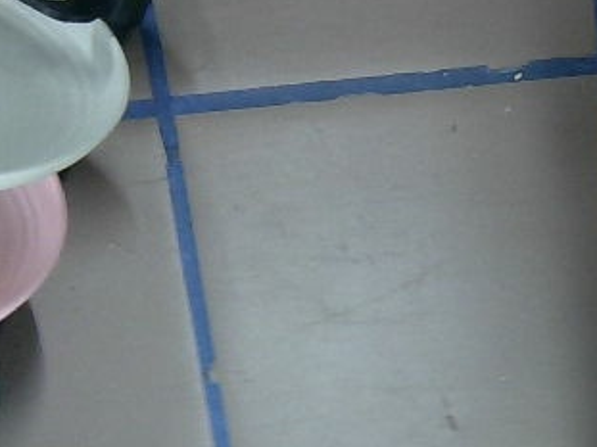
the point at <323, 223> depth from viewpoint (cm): 50.0
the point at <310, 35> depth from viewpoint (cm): 48.4
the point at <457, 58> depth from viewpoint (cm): 47.2
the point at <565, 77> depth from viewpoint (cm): 46.3
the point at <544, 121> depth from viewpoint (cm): 46.8
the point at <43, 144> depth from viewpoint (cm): 41.9
